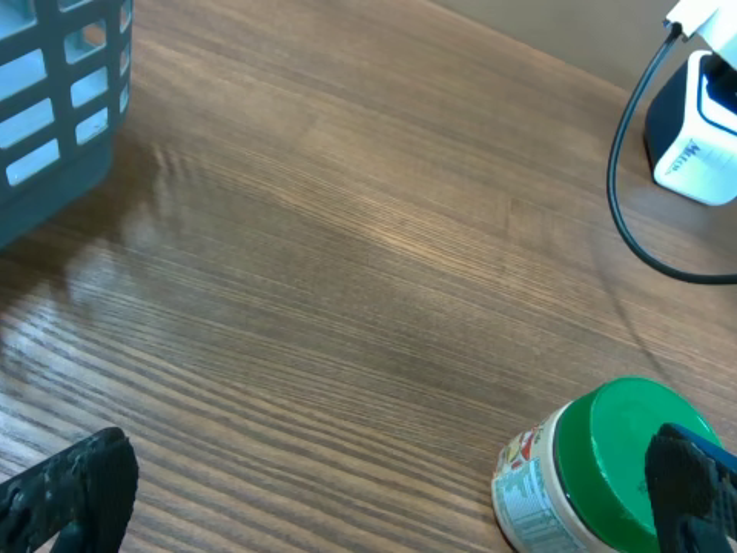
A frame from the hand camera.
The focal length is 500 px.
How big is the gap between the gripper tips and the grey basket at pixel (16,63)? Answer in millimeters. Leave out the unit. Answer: 190
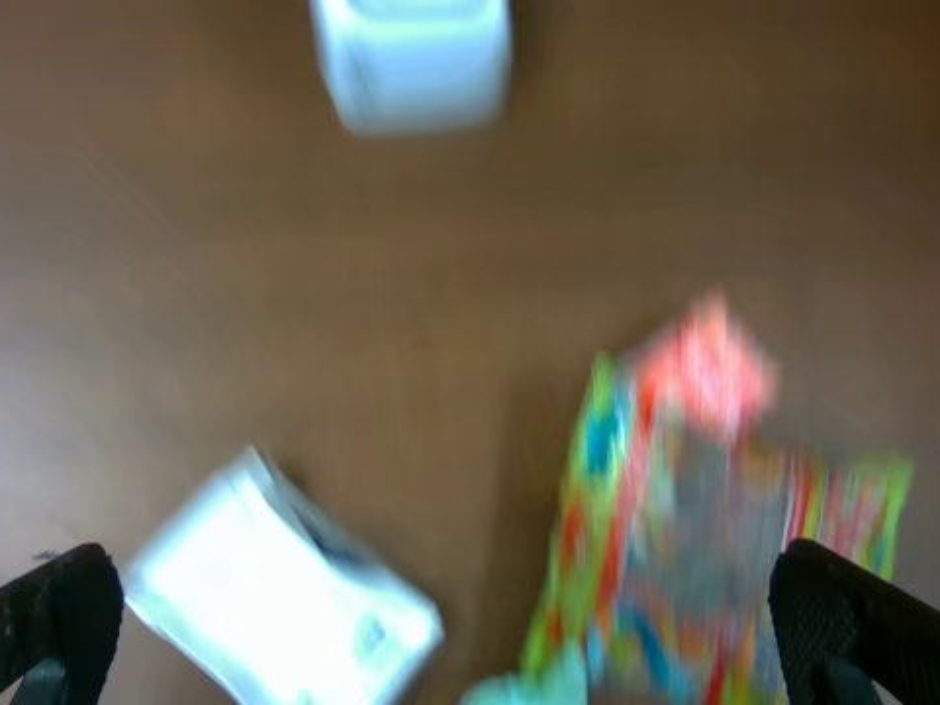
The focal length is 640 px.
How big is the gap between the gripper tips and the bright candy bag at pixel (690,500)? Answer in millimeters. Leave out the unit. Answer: 217
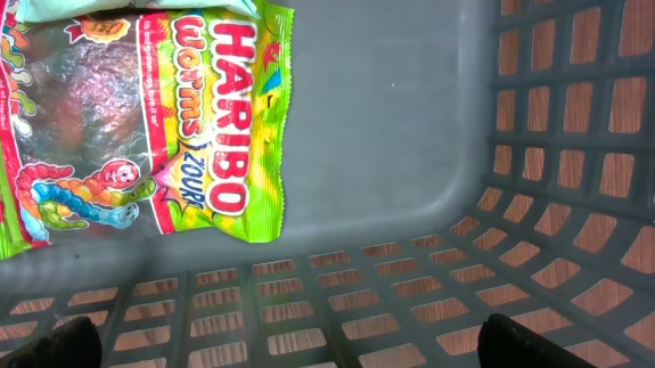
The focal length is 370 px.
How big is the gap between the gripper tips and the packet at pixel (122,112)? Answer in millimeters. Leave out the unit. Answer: 153
